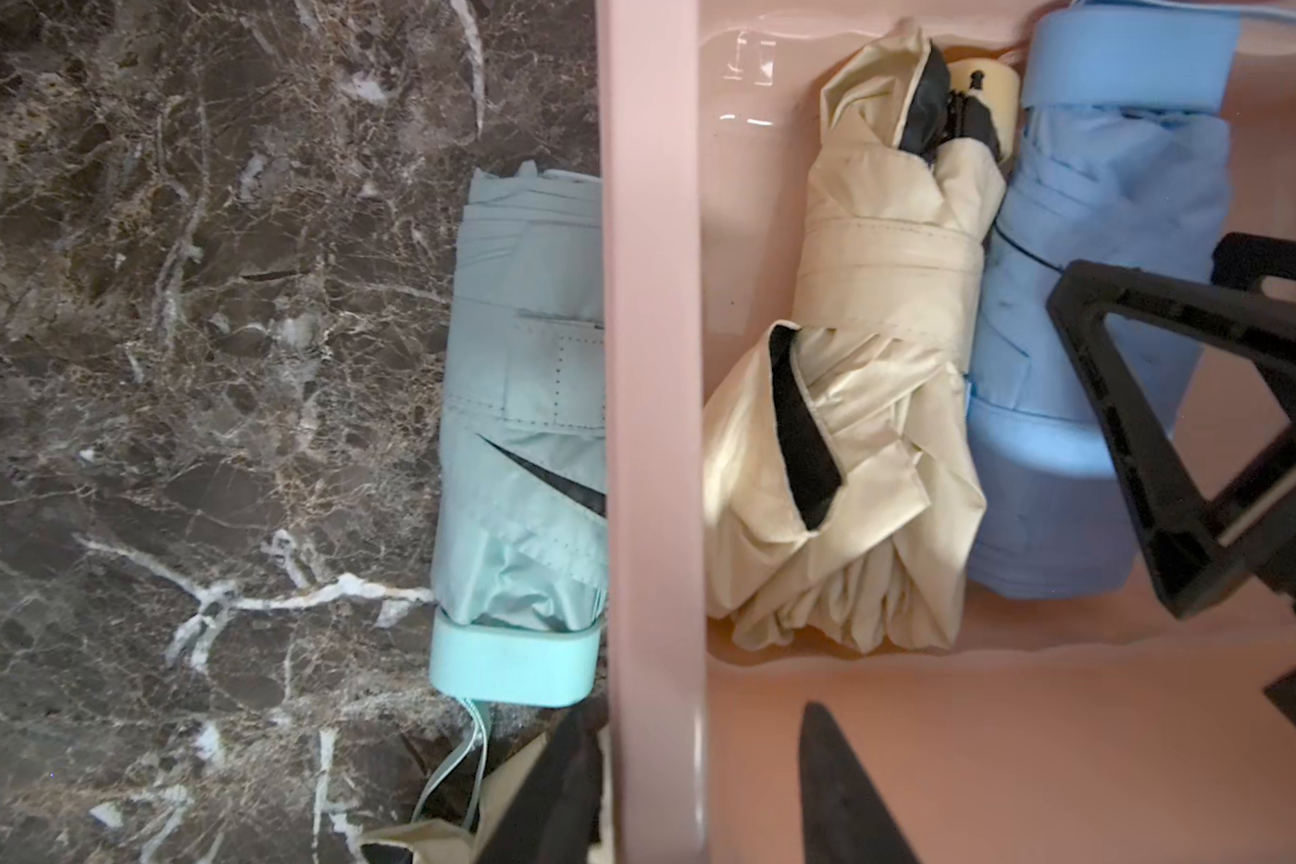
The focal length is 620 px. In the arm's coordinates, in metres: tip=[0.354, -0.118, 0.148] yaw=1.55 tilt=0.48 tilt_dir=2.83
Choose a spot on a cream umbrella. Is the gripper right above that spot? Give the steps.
Cream umbrella: pixel (877, 369)
Spot straight below the gripper: (696, 736)
Error right in the image ≈ 0.058 m
Error up in the image ≈ 0.053 m
Image right, in the arm's axes = (cos(yaw), sin(yaw)) = (cos(1.55), sin(1.55)) = (0.021, 1.000)
Image up, in the arm's axes = (-sin(yaw), cos(yaw)) = (-1.000, 0.021)
Move = error right × image right + error up × image up = 0.058 × (0.021, 1.000) + 0.053 × (-1.000, 0.021) = (-0.052, 0.059) m
New position = tip + move = (0.354, -0.118) + (-0.052, 0.059) = (0.302, -0.059) m
Distance to move = √((-0.052)² + 0.059²) = 0.079 m
Lined up (within 0.02 m)? 0.079 ≥ 0.02, so no
